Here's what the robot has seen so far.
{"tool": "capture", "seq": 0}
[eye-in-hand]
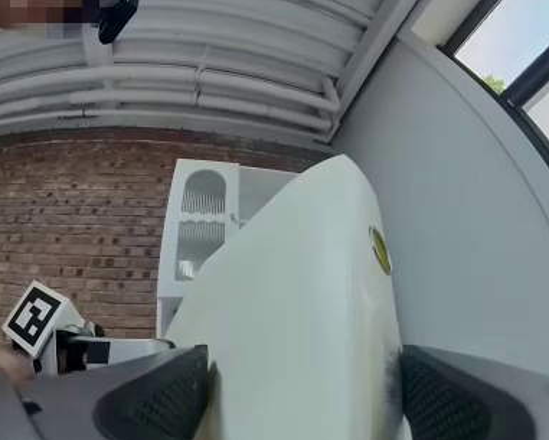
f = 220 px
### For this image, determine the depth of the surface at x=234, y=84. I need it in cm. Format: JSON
{"estimate_cm": 133}

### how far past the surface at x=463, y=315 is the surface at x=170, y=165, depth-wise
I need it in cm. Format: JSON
{"estimate_cm": 73}

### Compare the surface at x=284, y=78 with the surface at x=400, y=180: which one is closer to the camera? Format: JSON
{"estimate": "surface at x=400, y=180"}

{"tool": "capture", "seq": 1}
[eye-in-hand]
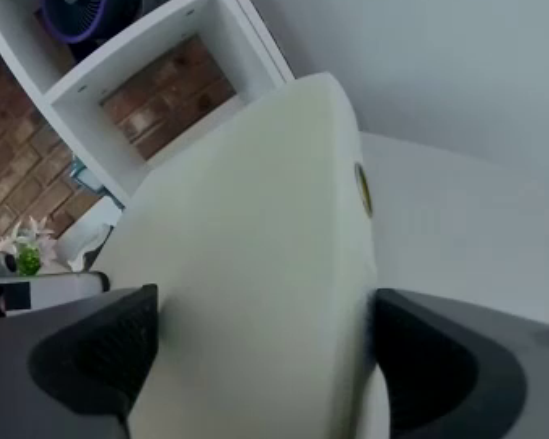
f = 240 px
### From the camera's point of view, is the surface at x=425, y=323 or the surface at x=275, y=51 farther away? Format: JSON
{"estimate": "surface at x=275, y=51"}

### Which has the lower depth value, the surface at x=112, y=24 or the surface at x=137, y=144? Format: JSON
{"estimate": "surface at x=112, y=24"}

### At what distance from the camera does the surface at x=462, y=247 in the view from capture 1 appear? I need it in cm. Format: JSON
{"estimate_cm": 24}

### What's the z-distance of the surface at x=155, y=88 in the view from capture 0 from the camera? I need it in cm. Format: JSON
{"estimate_cm": 134}

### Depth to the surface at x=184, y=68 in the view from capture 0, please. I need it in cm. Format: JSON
{"estimate_cm": 127}

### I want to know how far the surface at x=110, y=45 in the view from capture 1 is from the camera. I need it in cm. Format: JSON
{"estimate_cm": 20}

